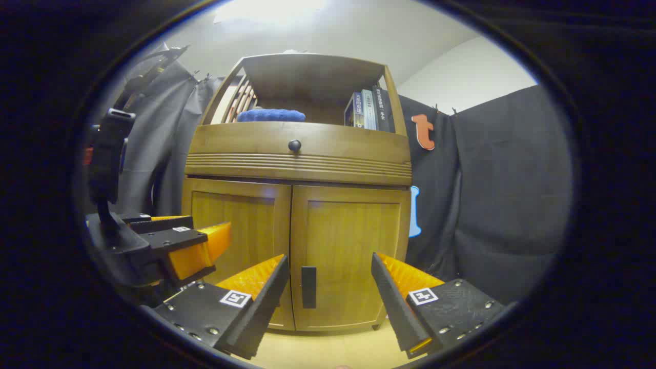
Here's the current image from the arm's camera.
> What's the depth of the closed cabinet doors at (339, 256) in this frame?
Roughly 29.5 centimetres.
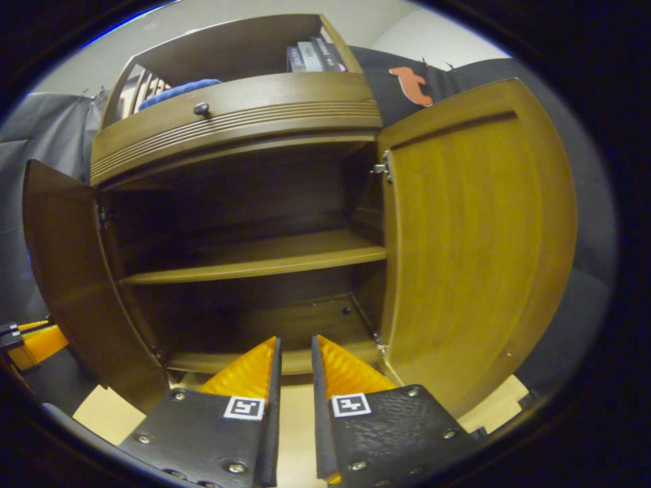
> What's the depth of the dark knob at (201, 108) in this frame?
Roughly 22.0 centimetres.
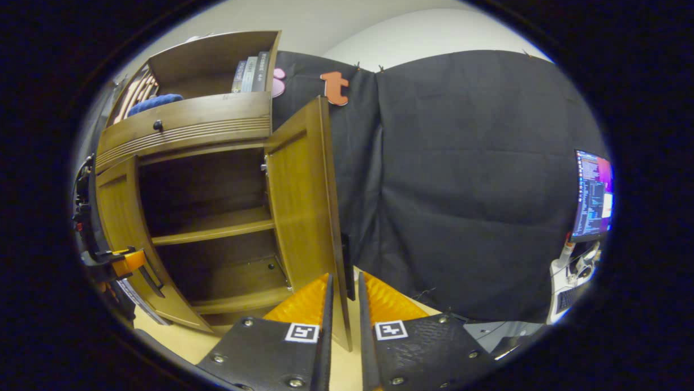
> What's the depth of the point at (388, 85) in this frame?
Roughly 95.1 centimetres.
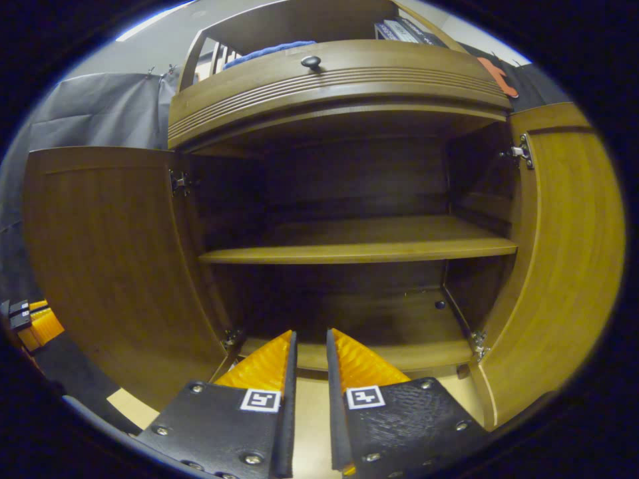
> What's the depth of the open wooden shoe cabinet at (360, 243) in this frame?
Roughly 30.2 centimetres.
